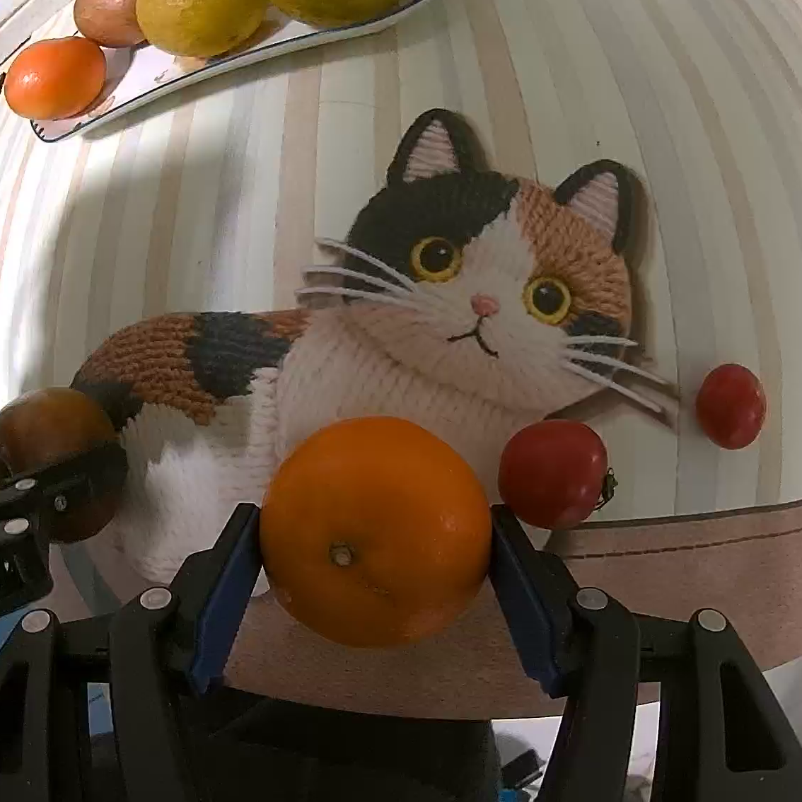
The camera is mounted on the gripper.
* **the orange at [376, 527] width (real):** 6 centimeters
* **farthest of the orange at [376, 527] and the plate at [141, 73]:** The plate
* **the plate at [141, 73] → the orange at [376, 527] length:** 26 centimeters
